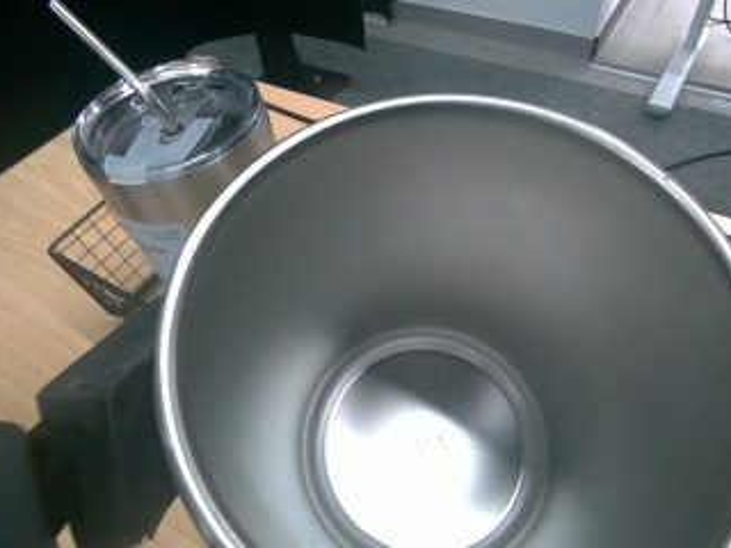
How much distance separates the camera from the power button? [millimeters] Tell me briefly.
I don't see a power button.
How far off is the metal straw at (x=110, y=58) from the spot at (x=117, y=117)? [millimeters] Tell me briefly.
Roughly 25 millimeters.
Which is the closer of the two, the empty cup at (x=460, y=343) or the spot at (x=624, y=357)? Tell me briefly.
The spot at (x=624, y=357) is closer to the camera.
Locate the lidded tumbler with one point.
(x=167, y=147)
